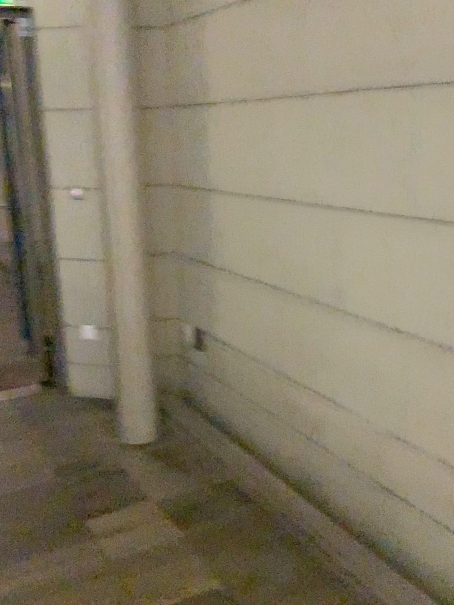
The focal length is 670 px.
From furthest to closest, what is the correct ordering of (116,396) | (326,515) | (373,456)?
(116,396), (326,515), (373,456)

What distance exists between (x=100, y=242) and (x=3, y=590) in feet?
5.32

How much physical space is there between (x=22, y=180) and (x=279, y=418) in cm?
205

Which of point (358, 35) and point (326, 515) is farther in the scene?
point (326, 515)

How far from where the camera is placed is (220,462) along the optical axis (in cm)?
308

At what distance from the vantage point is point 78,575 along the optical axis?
237cm

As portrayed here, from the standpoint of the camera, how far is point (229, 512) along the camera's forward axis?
2728 mm

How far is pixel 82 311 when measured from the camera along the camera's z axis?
3789 mm

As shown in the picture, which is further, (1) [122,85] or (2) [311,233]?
(1) [122,85]

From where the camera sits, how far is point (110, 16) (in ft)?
9.41

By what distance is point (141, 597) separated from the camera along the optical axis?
7.41 feet

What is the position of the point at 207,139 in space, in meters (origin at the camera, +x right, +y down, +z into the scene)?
(-0.09, -0.78, 3.20)

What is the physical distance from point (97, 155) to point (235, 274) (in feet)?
2.87

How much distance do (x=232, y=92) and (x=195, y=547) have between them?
1905 mm

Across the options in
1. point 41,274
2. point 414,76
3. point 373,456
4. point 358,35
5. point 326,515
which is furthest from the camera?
point 41,274

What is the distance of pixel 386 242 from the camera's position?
2.26 meters

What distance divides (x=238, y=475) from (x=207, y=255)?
3.63 feet

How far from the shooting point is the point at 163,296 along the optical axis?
3892 mm

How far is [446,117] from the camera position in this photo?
6.41 ft

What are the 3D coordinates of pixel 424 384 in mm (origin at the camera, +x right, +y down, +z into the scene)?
(652, 270, 2206)

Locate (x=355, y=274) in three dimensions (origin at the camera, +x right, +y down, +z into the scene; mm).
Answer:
(466, -103, 2424)

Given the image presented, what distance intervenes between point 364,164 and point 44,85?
2037 mm
